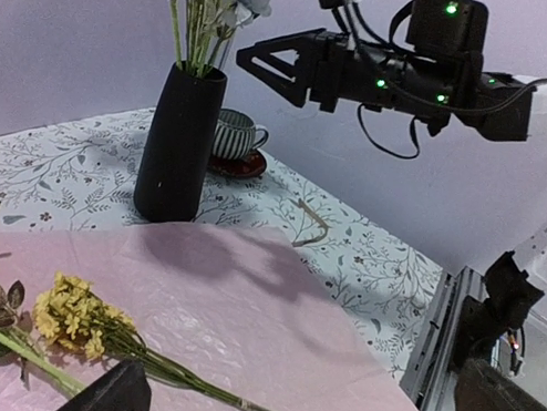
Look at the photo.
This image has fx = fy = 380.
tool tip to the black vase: 0.393 m
